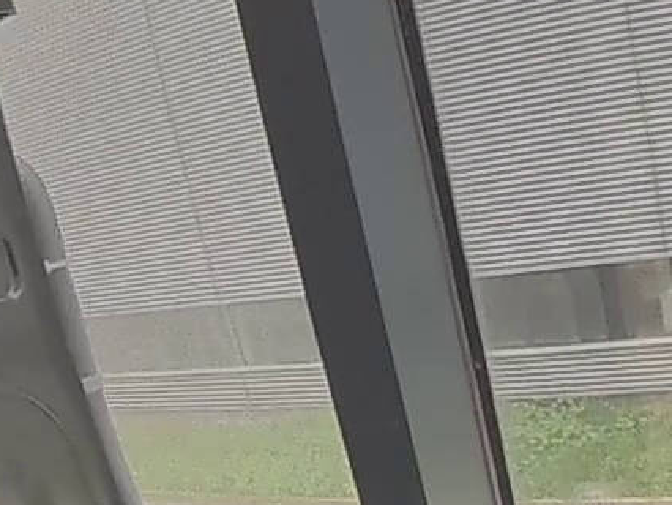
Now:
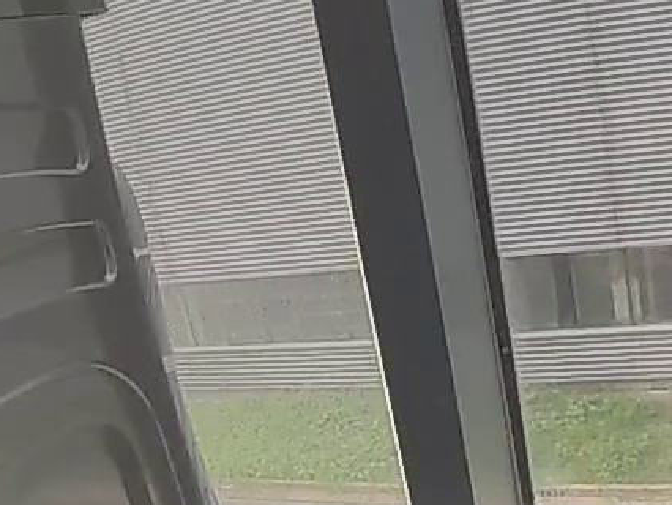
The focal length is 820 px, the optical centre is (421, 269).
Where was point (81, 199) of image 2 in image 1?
out of view
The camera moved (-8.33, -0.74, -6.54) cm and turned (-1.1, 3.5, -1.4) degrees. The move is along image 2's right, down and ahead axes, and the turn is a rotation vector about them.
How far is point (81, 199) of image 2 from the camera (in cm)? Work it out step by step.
Same point in image 1: out of view, so can't triangulate
Depth ~ 55.2 cm
